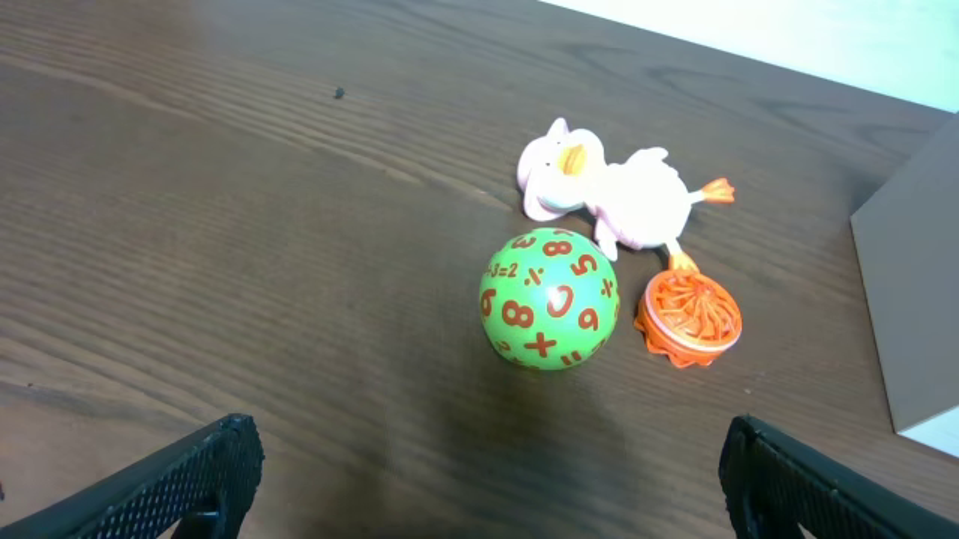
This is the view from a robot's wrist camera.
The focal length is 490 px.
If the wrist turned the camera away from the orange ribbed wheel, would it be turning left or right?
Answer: Left
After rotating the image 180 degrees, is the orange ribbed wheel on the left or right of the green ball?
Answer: Left
